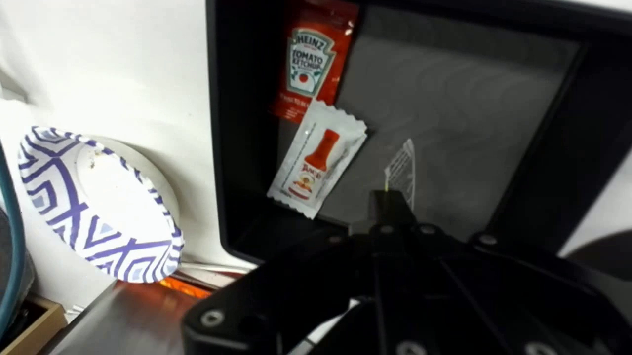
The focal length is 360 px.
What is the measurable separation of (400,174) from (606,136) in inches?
3.85

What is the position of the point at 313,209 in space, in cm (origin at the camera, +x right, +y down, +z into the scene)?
(-0.3, 2.0, 24.1)

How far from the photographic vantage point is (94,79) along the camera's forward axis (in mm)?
260

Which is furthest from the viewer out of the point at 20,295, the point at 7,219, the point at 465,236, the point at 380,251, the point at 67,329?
the point at 20,295

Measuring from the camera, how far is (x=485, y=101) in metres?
0.182

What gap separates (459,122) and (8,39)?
0.319m

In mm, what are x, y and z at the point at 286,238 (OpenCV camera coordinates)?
(-20, 37, 226)

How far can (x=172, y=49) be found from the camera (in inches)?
8.91

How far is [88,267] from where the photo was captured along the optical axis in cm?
41.8

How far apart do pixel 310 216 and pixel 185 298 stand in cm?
20.1

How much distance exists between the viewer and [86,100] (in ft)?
0.900

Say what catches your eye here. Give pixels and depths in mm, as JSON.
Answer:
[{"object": "blue-patterned bowl", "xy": [101, 205], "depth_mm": 332}, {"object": "ketchup packet", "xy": [309, 64], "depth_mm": 190}, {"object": "white packet", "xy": [316, 160], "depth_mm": 219}, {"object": "small sachet", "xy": [402, 173], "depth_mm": 215}, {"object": "black tray", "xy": [474, 128], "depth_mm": 190}]

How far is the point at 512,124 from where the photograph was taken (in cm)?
18.4

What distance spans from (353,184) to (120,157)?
0.507 ft

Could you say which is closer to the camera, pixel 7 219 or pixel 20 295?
pixel 7 219

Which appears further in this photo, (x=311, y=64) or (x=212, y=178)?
(x=212, y=178)

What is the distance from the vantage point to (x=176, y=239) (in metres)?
0.269

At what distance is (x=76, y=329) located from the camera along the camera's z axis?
13.14 inches
